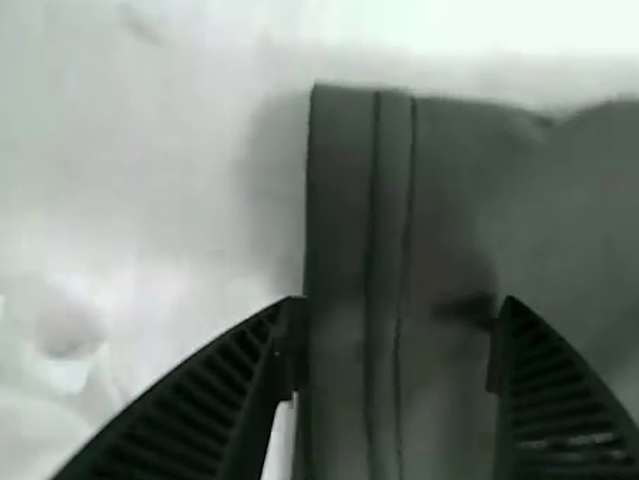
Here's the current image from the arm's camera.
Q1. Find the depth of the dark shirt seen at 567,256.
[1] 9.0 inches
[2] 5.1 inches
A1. 2

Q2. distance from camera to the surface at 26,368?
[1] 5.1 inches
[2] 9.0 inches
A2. 1

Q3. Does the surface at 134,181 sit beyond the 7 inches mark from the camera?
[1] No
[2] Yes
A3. 1

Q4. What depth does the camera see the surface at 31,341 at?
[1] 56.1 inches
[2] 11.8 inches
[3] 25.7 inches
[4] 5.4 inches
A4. 4

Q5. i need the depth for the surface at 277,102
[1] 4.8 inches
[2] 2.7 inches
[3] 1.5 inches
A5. 1

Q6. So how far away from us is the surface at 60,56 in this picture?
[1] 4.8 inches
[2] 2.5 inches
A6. 1

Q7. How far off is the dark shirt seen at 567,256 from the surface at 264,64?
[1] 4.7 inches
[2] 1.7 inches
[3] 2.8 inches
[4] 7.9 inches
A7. 3

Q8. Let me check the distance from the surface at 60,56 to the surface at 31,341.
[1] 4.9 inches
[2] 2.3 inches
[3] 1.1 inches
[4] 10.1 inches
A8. 2

